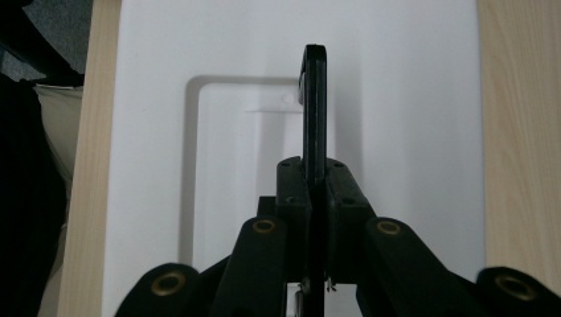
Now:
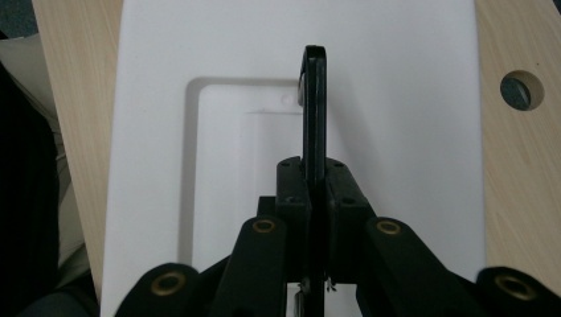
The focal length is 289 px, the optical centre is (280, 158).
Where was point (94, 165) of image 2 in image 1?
[85, 294]
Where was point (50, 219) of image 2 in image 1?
[35, 295]
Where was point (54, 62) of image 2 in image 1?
[82, 167]
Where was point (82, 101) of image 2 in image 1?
[95, 219]
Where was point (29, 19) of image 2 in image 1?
out of view
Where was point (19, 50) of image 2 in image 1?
[61, 110]
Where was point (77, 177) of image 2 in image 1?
[65, 300]
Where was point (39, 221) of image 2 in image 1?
[23, 296]
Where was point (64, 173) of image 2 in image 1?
[64, 245]
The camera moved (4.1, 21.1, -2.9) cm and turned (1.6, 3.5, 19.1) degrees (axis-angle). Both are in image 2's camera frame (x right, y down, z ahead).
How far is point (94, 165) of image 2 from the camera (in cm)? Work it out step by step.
In image 1: (85, 294)
Lens distortion: small
Without the rotation = (85, 294) rotated by (-1.6, -3.5, -19.1) degrees = (116, 372)
Shift in y = 372 - 165 = 207 px
Pixels from centre = 372 - 158 = 214 px
Depth = (focal length * move down - pixels from centre * move ahead) / shift = (289 * 21.1 - 214 * (-2.9)) / 207 = (6097.9 - (-620.6)) / 207 = 6718.5 / 207 = 32.5 cm
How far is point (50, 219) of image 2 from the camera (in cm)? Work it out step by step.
In image 1: (35, 295)
Lens distortion: small
Without the rotation = (35, 295) rotated by (-1.6, -3.5, -19.1) degrees = (64, 393)
Shift in y = 393 - 219 = 174 px
Pixels from centre = 393 - 158 = 235 px
Depth = (focal length * move down - pixels from centre * move ahead) / shift = (289 * 21.1 - 235 * (-2.9)) / 174 = (6097.9 - (-681.5)) / 174 = 6779.4 / 174 = 39.0 cm
